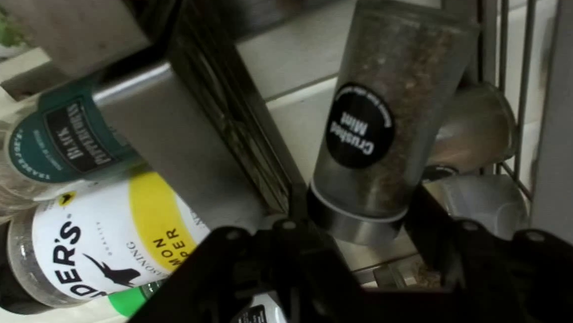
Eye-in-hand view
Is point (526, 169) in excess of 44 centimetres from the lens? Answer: no
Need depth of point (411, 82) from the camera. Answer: 11.9 centimetres
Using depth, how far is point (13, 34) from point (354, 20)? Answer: 11.0 centimetres
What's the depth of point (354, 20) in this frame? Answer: 12.6 centimetres
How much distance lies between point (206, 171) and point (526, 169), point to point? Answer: 24.0 centimetres
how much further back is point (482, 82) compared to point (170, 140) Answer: 7.9 centimetres
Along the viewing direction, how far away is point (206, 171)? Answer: 12.0 centimetres
